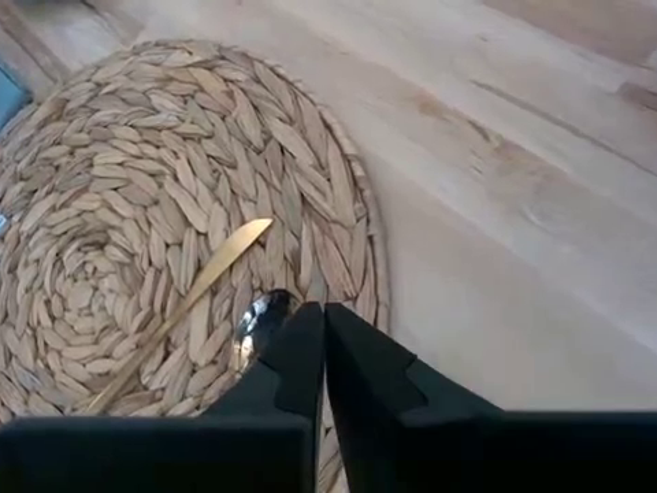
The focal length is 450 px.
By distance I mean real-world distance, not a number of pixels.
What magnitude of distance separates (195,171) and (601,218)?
214mm

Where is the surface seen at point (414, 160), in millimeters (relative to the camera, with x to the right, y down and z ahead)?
(45, -46, 245)

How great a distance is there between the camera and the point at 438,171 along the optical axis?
239 millimetres

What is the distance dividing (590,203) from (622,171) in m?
0.019

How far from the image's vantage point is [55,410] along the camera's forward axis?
0.850ft

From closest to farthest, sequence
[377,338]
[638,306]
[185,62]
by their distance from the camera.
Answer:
[377,338], [638,306], [185,62]

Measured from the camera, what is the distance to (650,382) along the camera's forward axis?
0.192m

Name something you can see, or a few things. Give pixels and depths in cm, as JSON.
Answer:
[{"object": "gold knife", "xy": [207, 278], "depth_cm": 24.5}, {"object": "spoon", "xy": [256, 326], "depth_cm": 22.7}]

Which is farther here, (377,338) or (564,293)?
(564,293)

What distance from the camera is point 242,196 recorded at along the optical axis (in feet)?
0.834

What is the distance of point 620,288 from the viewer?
204 millimetres

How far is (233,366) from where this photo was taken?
0.770 ft

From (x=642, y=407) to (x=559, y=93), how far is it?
147 millimetres

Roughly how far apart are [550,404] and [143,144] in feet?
0.888

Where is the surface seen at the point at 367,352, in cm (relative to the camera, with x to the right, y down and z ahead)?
(0.7, 1.8, 7.8)

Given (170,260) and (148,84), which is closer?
(170,260)

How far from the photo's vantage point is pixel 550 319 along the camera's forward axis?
20.8 centimetres

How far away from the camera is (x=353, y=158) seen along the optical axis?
24.4cm
